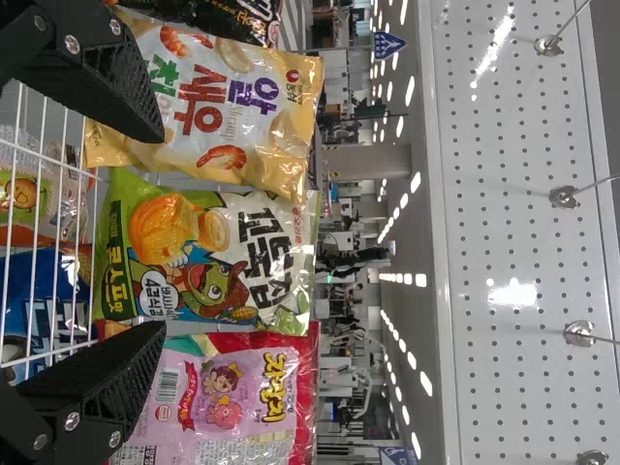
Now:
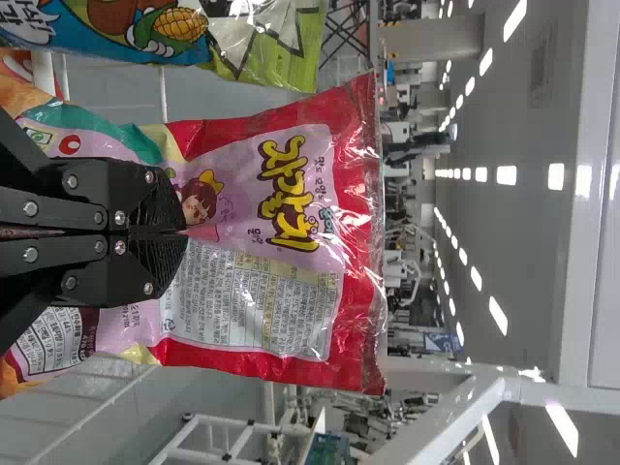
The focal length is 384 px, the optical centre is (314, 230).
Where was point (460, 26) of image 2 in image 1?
[391, 153]
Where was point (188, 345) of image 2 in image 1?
out of view
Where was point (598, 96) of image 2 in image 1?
[447, 346]
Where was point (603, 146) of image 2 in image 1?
[452, 370]
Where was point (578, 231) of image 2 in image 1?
[447, 413]
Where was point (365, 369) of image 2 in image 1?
out of view
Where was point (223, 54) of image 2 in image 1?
[263, 322]
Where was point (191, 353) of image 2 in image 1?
out of view
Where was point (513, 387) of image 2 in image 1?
out of view
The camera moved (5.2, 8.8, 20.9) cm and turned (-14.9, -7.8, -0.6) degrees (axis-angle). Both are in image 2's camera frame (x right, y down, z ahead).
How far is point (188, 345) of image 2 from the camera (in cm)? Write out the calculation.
In image 1: out of view, so can't triangulate
Estimated depth: about 19.1 cm
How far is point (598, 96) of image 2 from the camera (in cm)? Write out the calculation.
In image 1: (447, 346)
Lens distortion: small
Without the rotation = (447, 346) rotated by (14.9, 7.8, 0.6) degrees = (501, 248)
Disparity in y = 248 - 96 = 152 px
Pixels from centre = 248 - 230 = 18 px
Depth = (focal length * move down - pixels from centre * move ahead) / disparity = (384 * 8.8 - 18 * 20.9) / 152 = (3379.2 - 376.2) / 152 = 3003 / 152 = 19.8 cm
